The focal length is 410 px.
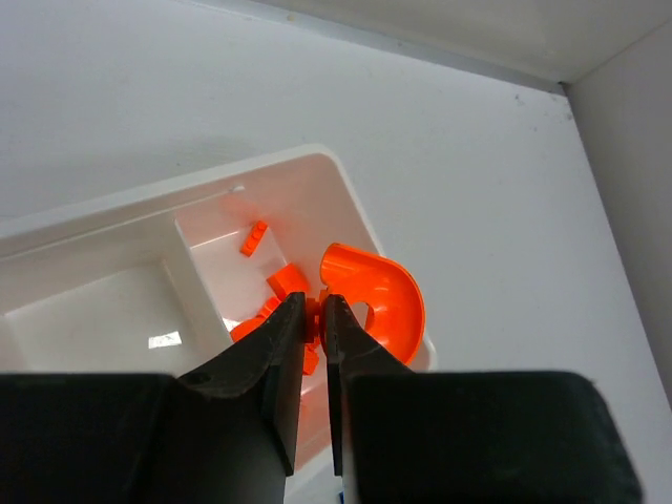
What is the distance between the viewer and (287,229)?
0.280 m

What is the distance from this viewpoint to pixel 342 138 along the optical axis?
1.164 feet

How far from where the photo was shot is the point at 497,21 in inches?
16.99

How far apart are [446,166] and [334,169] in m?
0.214

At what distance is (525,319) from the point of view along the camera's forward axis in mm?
396

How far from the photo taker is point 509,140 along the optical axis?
18.35 inches

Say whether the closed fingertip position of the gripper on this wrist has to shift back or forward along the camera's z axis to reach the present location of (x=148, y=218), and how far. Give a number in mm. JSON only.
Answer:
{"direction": "forward", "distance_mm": 41}

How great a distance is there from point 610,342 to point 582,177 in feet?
0.676

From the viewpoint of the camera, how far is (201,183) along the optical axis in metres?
0.187

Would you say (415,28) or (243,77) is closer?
(243,77)

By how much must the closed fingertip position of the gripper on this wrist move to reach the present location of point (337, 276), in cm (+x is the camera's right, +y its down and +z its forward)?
(0.6, -0.9, 0.5)

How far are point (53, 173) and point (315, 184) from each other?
0.159m

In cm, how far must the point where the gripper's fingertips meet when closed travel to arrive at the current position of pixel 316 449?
7.9

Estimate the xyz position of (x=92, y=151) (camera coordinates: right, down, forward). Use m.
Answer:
(-0.156, -0.068, 0.259)

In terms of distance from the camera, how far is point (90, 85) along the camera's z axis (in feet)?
0.887

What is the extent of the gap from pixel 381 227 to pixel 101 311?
214mm

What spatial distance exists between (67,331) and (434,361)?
0.657 feet

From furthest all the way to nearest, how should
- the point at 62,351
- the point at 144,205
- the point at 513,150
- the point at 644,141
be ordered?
the point at 644,141, the point at 513,150, the point at 62,351, the point at 144,205

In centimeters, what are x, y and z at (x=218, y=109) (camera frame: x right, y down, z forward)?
(-9.0, -11.2, 30.8)

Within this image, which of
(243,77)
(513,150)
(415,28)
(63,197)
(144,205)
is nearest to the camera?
(144,205)

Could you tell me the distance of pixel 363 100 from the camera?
0.378 meters

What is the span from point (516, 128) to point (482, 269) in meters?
0.199

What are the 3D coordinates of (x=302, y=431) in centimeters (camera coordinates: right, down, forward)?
(-1.8, 8.9, 21.0)

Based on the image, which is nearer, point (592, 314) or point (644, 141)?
point (592, 314)

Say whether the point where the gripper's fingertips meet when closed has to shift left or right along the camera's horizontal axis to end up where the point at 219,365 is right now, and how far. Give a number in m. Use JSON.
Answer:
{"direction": "left", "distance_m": 0.018}

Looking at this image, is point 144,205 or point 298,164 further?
point 298,164

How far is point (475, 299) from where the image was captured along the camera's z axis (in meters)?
0.373
